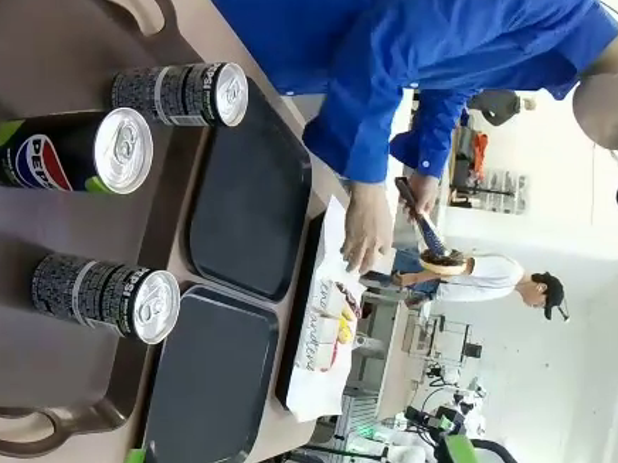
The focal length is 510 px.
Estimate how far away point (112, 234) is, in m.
0.463
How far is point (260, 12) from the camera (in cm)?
69.4
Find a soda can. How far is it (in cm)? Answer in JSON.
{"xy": [122, 299], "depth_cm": 32.5}
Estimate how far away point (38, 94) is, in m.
0.350
